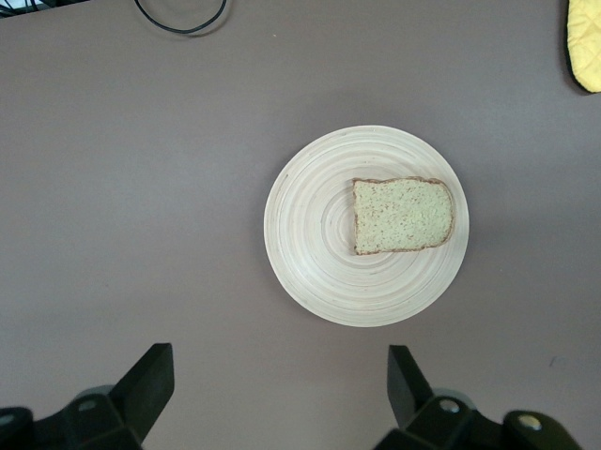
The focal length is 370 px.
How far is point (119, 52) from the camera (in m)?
0.565
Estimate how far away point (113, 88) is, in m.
0.573
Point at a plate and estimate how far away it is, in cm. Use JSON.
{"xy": [351, 290], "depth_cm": 58.1}
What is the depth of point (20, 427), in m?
0.095
